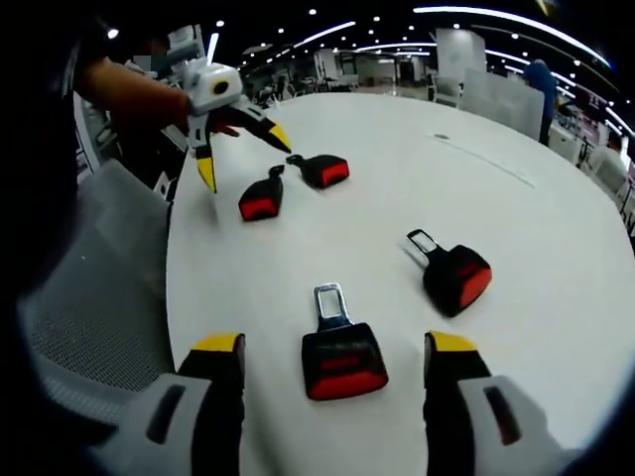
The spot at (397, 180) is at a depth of 27.8 centimetres.
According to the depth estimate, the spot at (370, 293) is 16.5 centimetres from the camera.
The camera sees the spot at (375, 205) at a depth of 24.4 centimetres.
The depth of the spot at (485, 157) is 31.7 centimetres.
